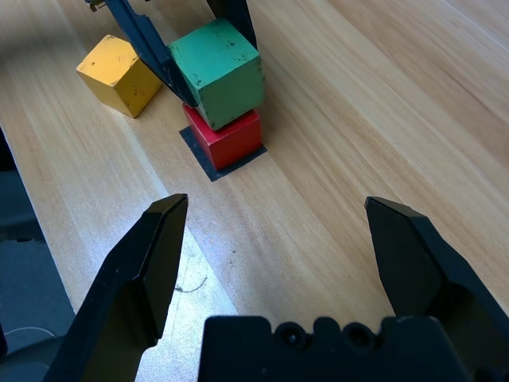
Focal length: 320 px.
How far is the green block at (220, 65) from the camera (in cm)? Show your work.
Physical size ≈ 5.5 cm
Edges: (201, 28), (244, 112)
Size in the image = √((244 − 201)² + (112 − 28)²) = 94 px
Distance from the camera = focal length × physical size ÷ size in the image = 320 × 5.5 ÷ 94 = 18.7 cm
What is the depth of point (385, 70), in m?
0.268
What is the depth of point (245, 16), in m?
0.181
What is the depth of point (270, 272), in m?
0.209
